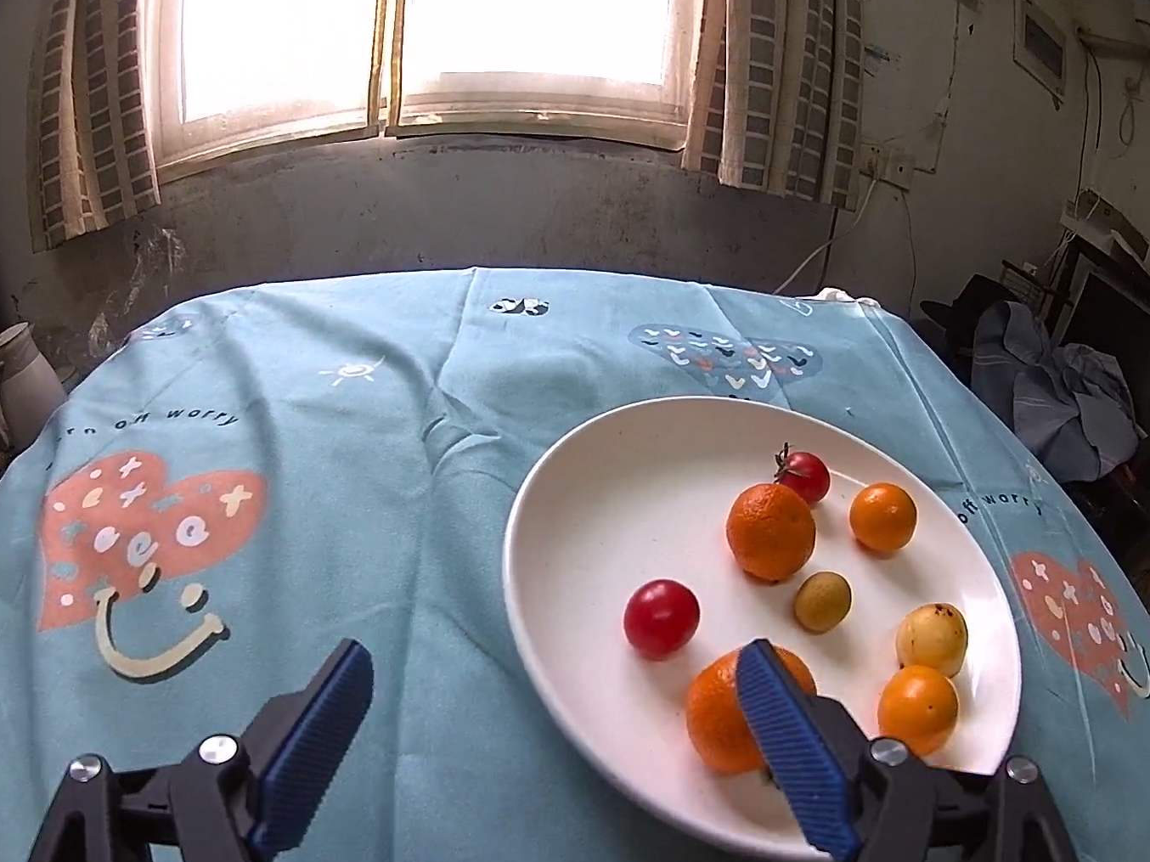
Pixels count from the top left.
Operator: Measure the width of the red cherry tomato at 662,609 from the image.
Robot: About 3.0 cm.
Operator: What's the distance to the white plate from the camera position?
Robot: About 26.1 cm.
